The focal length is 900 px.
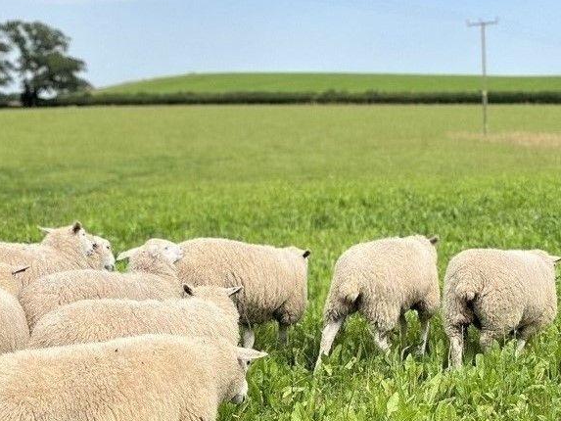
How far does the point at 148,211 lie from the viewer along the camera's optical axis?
19191 mm

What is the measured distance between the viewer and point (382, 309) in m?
7.78

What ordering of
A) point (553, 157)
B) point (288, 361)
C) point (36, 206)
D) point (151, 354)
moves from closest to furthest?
point (151, 354) → point (288, 361) → point (36, 206) → point (553, 157)

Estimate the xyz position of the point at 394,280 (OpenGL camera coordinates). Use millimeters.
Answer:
(1000, -616, -7829)

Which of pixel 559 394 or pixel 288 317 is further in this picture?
pixel 288 317

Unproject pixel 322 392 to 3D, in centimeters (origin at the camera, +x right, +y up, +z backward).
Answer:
(32, -137, -675)

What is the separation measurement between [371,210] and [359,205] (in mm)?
954

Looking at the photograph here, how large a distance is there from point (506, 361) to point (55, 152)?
128 feet

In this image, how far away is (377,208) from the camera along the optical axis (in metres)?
19.4

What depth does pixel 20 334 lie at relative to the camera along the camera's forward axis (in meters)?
6.52

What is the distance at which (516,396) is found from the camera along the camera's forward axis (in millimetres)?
6264

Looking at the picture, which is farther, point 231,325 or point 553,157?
point 553,157

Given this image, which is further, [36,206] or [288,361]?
[36,206]

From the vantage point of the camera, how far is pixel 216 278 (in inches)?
333

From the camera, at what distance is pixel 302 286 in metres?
8.66

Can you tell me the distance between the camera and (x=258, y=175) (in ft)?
106

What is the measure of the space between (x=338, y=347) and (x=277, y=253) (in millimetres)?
1394

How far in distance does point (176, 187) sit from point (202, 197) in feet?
14.9

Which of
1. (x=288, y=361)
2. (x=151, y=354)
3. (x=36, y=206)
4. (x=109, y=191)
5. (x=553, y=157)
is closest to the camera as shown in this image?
(x=151, y=354)

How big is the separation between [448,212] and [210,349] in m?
13.5

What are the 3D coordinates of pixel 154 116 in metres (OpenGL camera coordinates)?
(-10.03, 7.49, -74.16)

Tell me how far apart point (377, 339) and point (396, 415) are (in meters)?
1.98

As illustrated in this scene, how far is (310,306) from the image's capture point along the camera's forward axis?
9.67 meters
